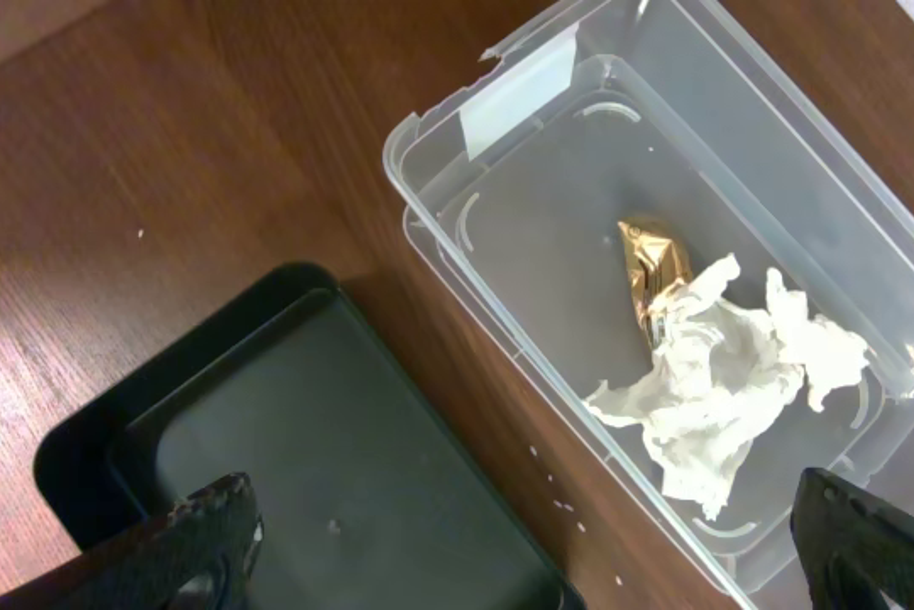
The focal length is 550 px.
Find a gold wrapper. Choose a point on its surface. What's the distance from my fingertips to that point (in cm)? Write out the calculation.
Where the fingertips would meet: pixel (526, 501), depth ≈ 9.5 cm
Gold wrapper: pixel (655, 255), depth ≈ 33.3 cm
Ahead = object depth - fingertip depth = 33.3 - 9.5 = 23.8 cm
Right of the fingertips ≈ 7.6 cm
Down from the fingertips ≈ -6.5 cm
Total distance = √(ahead² + right² + down²) = √(23.8² + 7.6² + (-6.5)²) = 25.8 cm
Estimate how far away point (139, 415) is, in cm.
32.8
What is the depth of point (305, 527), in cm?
32.7
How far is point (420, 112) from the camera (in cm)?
36.8
